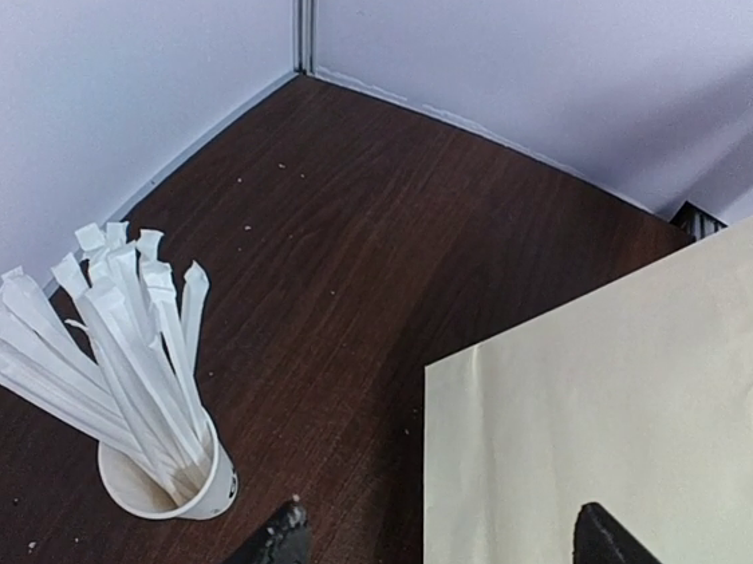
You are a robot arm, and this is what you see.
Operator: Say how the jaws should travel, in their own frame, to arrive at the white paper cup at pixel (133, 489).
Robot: Left by 20.6 cm; down by 12.9 cm; forward by 9.6 cm
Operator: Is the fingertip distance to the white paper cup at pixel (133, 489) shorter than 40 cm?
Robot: Yep
